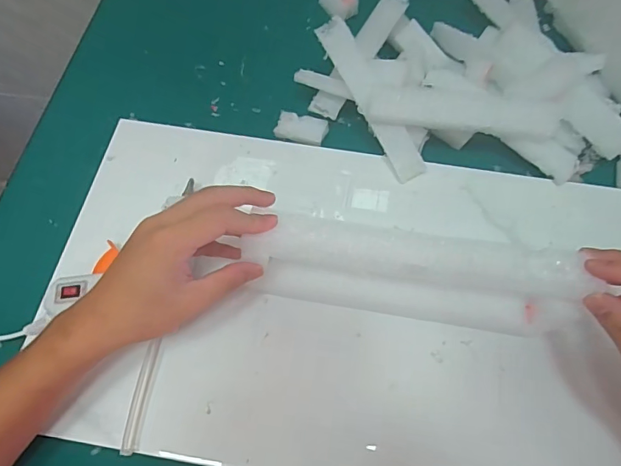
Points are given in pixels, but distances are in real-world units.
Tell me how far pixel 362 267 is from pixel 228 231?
0.317 feet

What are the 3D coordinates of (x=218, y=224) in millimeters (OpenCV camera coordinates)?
(-61, -5, 287)

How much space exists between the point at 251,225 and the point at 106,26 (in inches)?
15.04

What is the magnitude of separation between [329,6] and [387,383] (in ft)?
1.435

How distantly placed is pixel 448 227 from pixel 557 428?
185 mm

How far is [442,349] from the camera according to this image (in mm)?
359

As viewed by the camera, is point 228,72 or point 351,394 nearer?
point 351,394

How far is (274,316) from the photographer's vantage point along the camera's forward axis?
1.201ft

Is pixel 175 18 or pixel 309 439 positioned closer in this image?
pixel 309 439

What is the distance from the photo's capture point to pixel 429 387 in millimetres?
349

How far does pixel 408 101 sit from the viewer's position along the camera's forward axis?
0.402 meters

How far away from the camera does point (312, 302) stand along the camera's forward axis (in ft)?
1.206

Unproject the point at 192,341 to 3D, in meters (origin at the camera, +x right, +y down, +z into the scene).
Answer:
(-0.098, 0.090, 0.356)

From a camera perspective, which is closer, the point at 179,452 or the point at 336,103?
the point at 179,452

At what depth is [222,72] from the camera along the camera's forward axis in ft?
1.652

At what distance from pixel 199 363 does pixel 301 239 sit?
0.449 ft

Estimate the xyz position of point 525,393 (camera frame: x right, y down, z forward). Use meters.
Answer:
(0.171, 0.128, 0.345)

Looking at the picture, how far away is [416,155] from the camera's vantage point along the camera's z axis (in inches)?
16.67

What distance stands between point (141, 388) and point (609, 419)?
1.196ft

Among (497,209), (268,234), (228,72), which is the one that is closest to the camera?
(268,234)

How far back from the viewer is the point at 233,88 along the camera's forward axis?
0.493 meters

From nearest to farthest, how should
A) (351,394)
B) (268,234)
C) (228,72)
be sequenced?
(268,234), (351,394), (228,72)

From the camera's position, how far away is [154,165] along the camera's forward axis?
1.422ft
